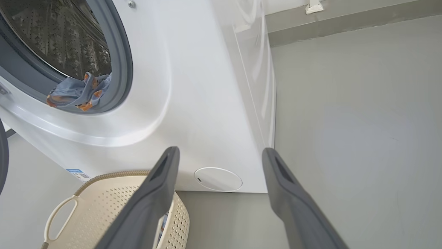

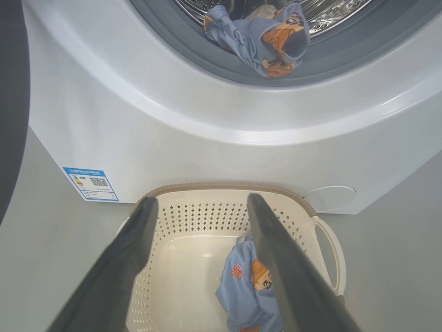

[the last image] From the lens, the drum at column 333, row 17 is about 28.8 cm away.
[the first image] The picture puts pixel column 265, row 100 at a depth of 48.3 cm.
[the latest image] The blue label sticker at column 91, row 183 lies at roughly 40.2 cm from the camera.
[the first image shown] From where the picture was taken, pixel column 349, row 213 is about 41.1 cm away.
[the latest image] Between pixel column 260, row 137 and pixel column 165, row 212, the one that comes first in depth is pixel column 260, row 137.
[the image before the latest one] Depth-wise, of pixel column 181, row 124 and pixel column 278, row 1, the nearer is pixel column 181, row 124.
